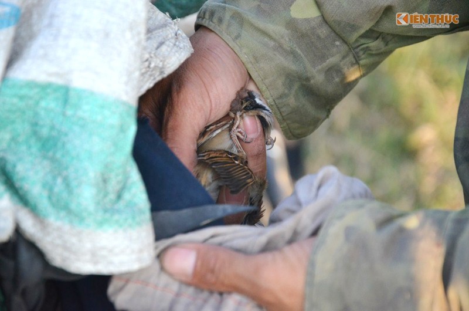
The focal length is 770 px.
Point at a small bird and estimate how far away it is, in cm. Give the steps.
Pixel: (231, 154)
Edges: (241, 89), (242, 223)
Size in pixels = √((242 - 241)² + (223 - 89)²) = 134 px
Physical size ≈ 11.5 cm
Depth = focal length × physical size / size in pixels = 770 × 11.5 / 134 = 66.1 cm
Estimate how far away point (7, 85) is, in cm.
50.1
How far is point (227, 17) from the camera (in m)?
0.713
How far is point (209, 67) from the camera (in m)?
0.687
